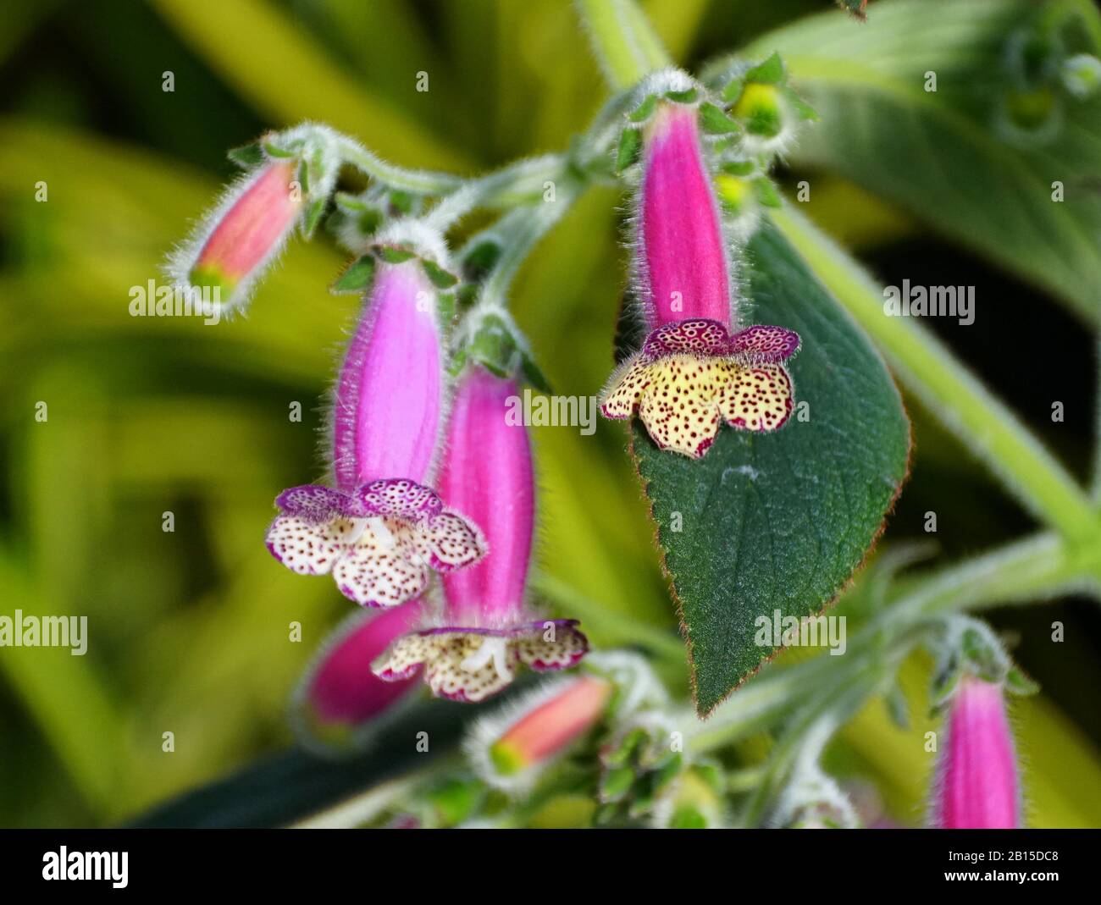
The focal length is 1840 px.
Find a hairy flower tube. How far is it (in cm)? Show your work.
Position in the image: (694, 311)
Endpoints: (664, 103), (710, 444)
Apparent size = √((710 - 664)² + (444 - 103)²) = 344 px
Actual size ≈ 3.4 cm
Depth = focal length · actual size / apparent size = 1840 · 3.4 / 344 = 18.2 cm
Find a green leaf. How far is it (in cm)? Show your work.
Position in the image: (778, 484)
Endpoints: (703, 713), (838, 306)
Apparent size = √((838 - 703)² + (713 - 306)²) = 429 px
Actual size ≈ 4.3 cm
Depth = focal length · actual size / apparent size = 1840 · 4.3 / 429 = 18.4 cm
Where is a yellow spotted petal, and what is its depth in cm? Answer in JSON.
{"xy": [685, 402], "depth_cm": 18.4}
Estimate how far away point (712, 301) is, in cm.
18.4
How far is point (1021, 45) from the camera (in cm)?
24.4
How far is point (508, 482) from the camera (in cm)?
20.1
